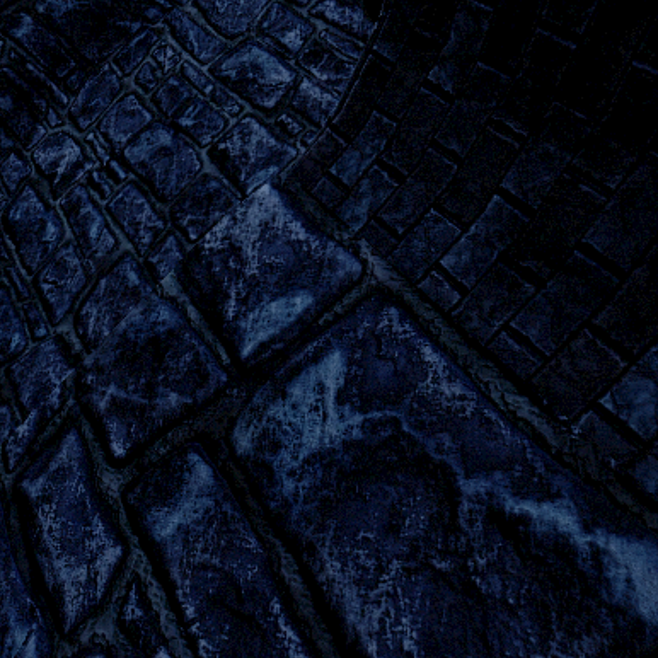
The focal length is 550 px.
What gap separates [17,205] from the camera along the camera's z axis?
20.6ft

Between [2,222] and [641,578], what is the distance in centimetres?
690

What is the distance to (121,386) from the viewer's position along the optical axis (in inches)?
93.2

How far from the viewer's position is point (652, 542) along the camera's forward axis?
4.54 feet

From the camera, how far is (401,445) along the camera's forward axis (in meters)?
1.75

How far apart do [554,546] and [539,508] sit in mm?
97

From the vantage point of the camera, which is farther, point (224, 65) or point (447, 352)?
point (224, 65)

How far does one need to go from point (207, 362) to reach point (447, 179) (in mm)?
1165

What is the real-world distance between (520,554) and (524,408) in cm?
40

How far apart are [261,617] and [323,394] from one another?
27.8 inches

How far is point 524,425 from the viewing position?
1.60 meters

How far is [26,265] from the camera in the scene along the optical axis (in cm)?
580

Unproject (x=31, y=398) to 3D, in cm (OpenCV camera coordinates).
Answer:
(-264, 59, 507)

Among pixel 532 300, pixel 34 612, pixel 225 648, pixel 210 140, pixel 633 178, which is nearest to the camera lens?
pixel 633 178

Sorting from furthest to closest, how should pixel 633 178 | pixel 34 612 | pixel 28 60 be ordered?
pixel 28 60
pixel 34 612
pixel 633 178

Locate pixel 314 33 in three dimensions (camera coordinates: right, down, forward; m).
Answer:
(-0.14, -2.88, 5.07)

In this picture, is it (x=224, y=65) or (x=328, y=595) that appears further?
(x=224, y=65)

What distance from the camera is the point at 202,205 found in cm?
494

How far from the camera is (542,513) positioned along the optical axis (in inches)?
59.6

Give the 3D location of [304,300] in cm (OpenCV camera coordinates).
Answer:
(-9, -12, 210)

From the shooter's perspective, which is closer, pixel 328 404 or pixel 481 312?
pixel 481 312

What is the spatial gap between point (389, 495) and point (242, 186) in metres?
3.68

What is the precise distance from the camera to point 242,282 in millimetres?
2263
